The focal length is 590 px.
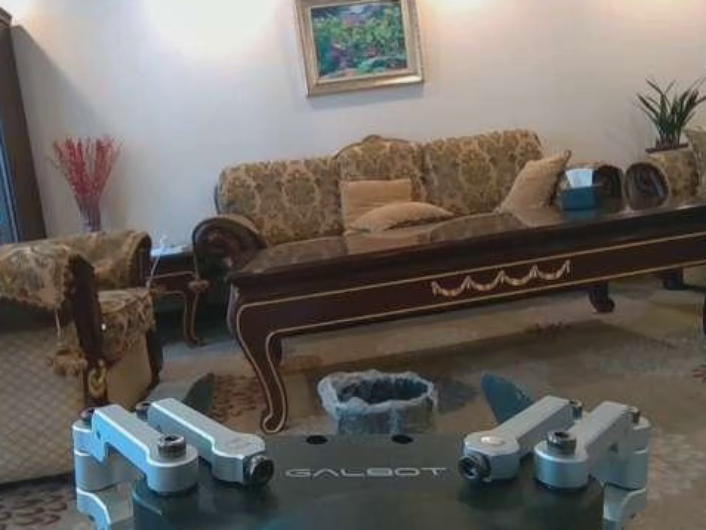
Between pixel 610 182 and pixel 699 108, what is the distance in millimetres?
1695

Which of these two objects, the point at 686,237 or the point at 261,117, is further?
the point at 261,117

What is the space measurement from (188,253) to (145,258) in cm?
53.9

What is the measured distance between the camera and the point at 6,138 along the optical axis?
3238 millimetres

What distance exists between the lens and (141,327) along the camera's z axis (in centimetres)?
200.3

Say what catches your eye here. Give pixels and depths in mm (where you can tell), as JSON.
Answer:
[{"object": "table", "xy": [492, 258], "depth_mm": 1854}, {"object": "trash bin", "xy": [376, 398]}]

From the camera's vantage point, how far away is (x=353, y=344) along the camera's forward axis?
8.989ft

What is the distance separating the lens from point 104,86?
361.8cm

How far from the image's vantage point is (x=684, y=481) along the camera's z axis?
127.5 centimetres

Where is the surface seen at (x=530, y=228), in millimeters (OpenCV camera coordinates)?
(546, -113, 1837)

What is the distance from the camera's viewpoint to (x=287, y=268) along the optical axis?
68.08 inches

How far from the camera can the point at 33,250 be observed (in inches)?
52.56

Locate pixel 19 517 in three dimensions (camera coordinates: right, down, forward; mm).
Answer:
(-845, 641, 1432)

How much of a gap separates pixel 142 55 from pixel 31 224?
127.7 centimetres

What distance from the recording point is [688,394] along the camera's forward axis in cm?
171.9

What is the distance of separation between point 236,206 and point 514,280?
2.070 meters

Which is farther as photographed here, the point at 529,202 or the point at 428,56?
the point at 428,56

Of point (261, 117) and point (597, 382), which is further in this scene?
point (261, 117)
